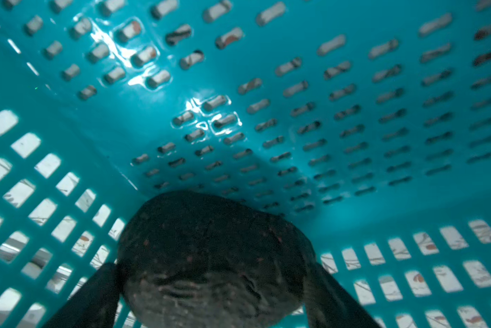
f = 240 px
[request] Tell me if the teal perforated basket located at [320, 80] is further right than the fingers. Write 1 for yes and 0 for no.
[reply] 1
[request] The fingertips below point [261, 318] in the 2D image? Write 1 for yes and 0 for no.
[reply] 0
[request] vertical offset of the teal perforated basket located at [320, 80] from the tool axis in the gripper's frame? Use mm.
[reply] up by 68 mm
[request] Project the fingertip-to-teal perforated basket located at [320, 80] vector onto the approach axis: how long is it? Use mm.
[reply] 29 mm
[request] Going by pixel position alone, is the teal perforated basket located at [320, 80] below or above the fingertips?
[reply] above
